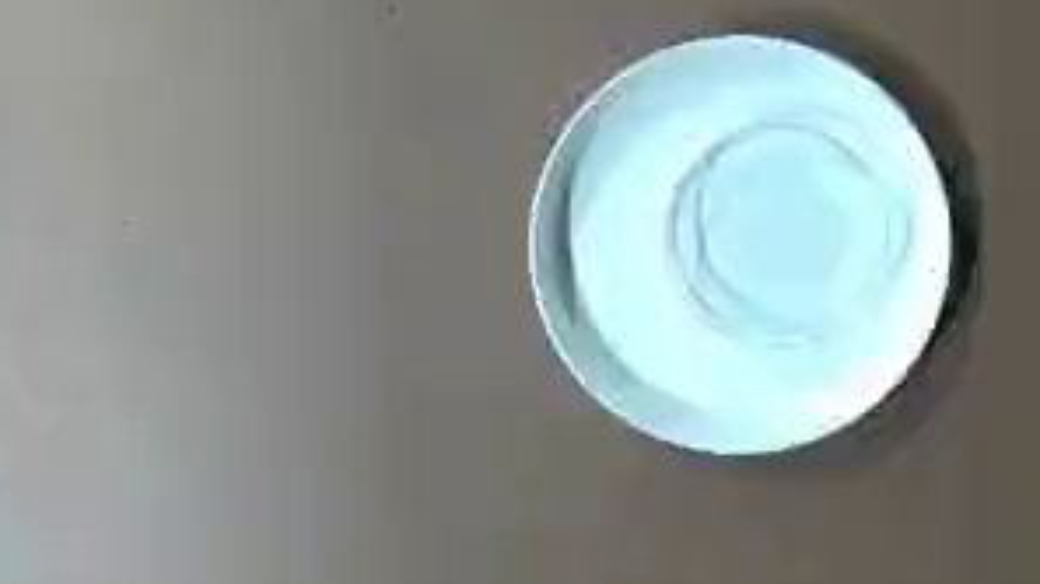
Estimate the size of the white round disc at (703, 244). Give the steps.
Real size ≈ 18.5 cm
Edges: (530, 244), (950, 244)
Apparent size = 950 − 530 = 420 px
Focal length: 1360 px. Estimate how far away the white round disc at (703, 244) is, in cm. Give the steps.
Depth = focal length × real size ÷ apparent size = 1360 × 18.5 ÷ 420 = 59.9 cm
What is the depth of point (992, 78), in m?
0.602
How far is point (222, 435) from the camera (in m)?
0.625
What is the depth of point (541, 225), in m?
0.598
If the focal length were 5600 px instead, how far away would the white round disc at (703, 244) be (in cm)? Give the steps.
Depth = focal length × real size ÷ apparent size = 5600 × 18.5 ÷ 420 = 246.7 cm
